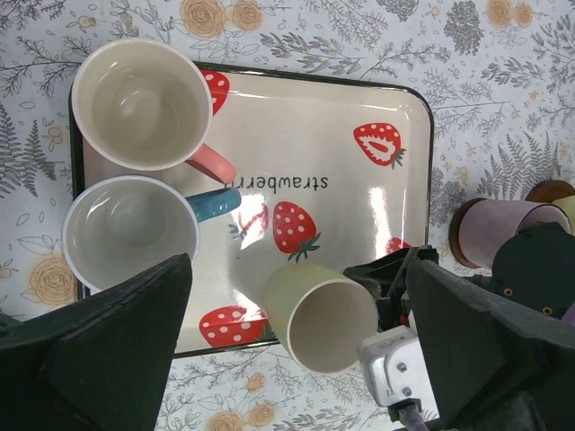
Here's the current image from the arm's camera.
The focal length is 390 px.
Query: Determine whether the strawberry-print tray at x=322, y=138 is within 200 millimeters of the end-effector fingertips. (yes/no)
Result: No.
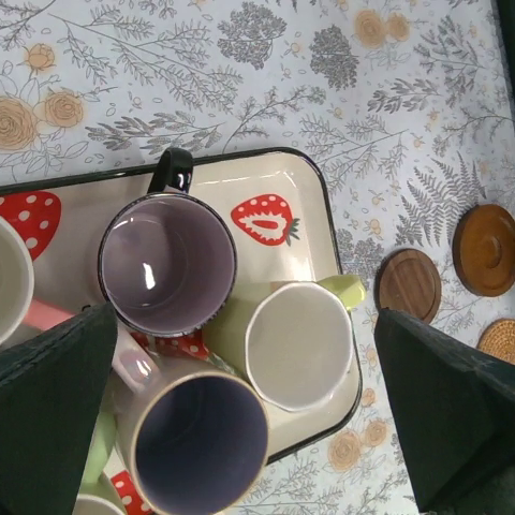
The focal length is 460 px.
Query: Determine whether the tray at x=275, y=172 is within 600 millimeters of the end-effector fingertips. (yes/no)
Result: Yes.
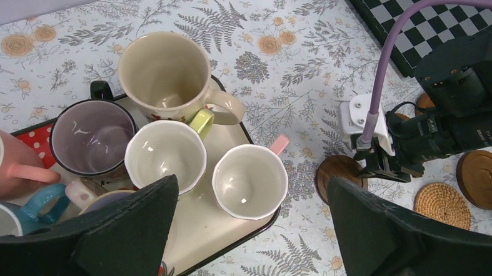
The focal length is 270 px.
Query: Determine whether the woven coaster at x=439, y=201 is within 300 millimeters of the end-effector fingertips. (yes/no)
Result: No.
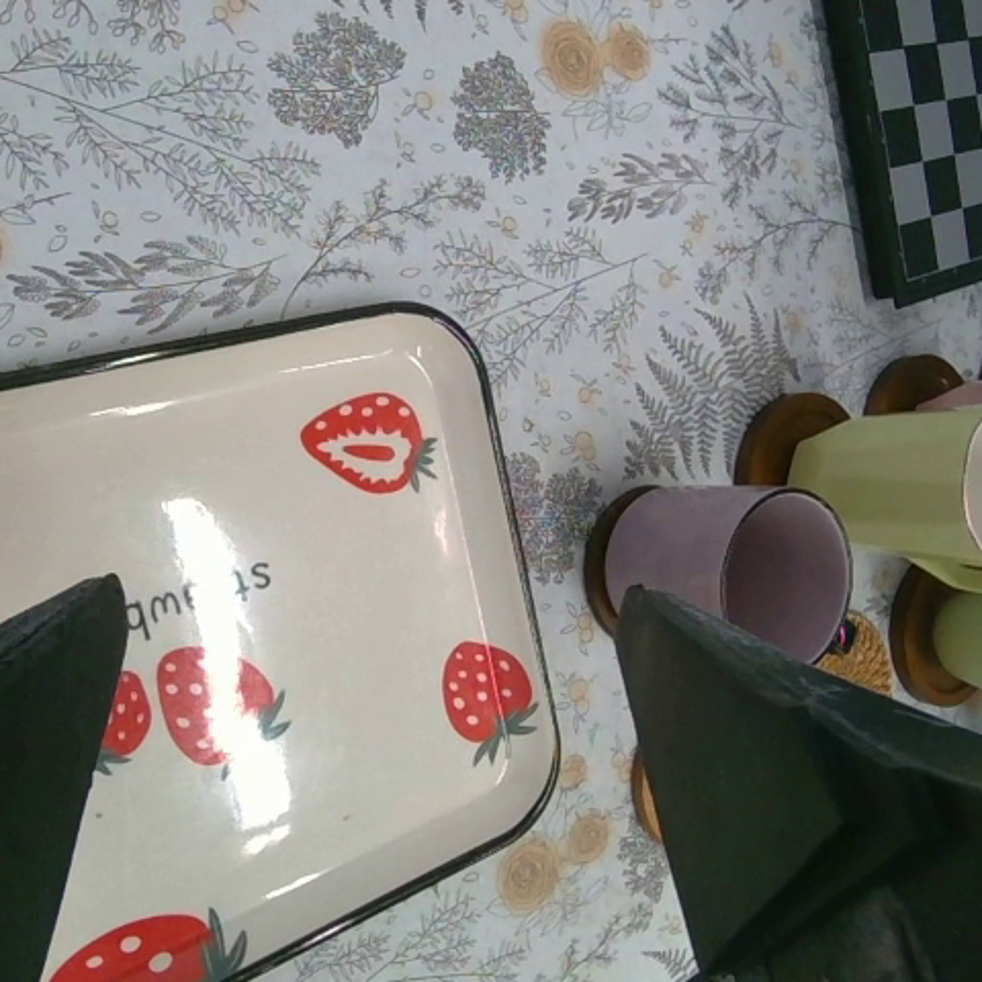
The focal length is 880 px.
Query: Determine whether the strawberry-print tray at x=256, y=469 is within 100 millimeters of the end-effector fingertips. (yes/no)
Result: No.
